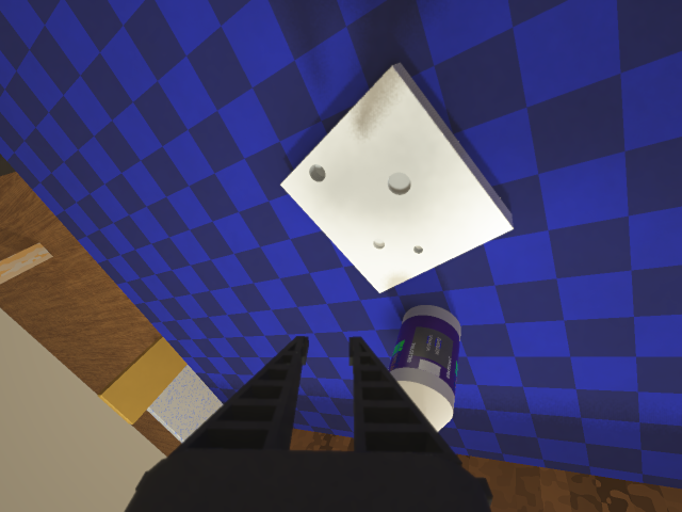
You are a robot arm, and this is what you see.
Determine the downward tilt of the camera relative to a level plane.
49°
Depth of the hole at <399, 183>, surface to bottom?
0.4 centimeters
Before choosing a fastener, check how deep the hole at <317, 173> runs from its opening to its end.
1.2 centimeters
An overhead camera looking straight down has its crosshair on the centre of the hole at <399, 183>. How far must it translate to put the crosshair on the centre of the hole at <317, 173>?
6.6 centimeters
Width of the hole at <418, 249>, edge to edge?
0.8 centimeters
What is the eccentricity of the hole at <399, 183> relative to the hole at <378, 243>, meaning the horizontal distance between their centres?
5.7 centimeters
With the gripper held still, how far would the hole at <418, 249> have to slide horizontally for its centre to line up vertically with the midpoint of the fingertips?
3.1 centimeters
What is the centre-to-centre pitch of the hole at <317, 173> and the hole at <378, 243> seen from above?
7.8 centimeters
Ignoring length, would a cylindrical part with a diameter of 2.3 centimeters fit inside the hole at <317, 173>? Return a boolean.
false
